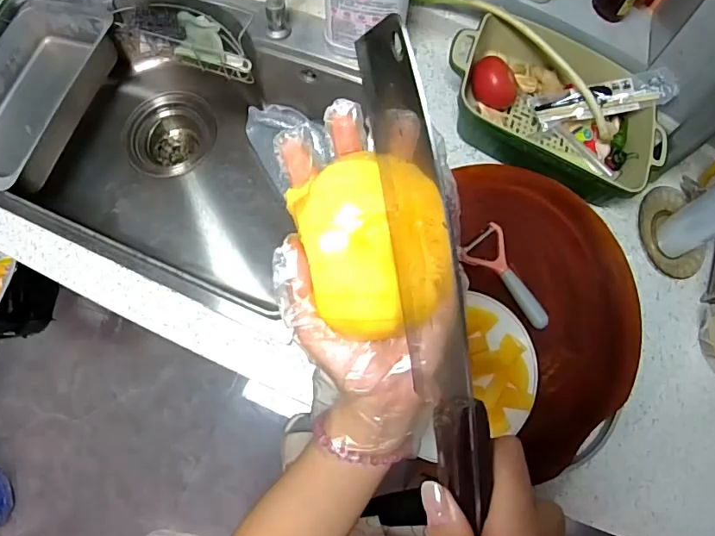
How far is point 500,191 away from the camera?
672 mm

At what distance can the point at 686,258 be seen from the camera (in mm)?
705

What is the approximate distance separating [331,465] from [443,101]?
0.574 meters

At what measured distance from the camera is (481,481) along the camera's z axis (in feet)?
0.651

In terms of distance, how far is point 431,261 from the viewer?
26.1 centimetres

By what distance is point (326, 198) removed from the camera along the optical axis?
261mm

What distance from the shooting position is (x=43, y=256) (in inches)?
25.68

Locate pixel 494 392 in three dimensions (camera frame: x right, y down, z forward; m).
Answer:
(0.166, 0.143, 0.602)

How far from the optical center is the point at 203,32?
2.640ft

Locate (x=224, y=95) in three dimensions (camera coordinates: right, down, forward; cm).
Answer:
(-24.0, -32.8, 94.1)

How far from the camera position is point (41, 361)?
135.7 cm

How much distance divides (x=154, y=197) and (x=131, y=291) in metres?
0.303

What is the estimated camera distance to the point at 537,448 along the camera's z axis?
598 mm

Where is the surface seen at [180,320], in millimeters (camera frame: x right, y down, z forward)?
(-224, 68, 646)
